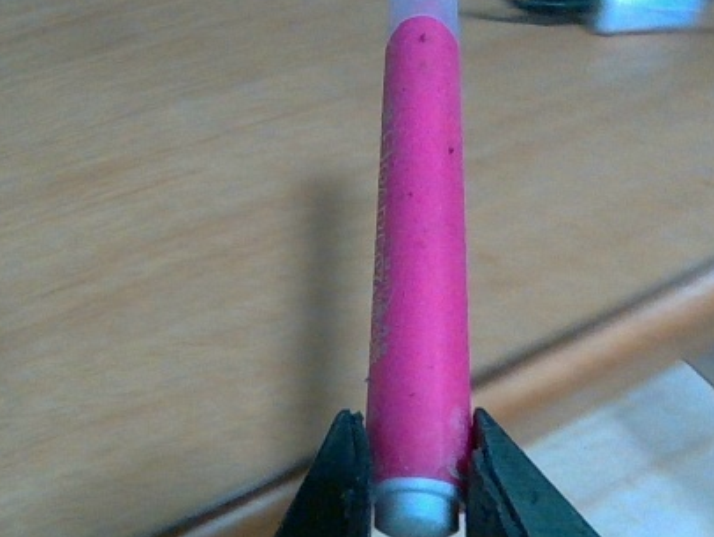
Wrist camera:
marker in view: YES
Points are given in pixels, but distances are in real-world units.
the point at (690, 43) → the point at (447, 280) length: 299 mm
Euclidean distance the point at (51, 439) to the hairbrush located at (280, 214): not found
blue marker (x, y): not in view
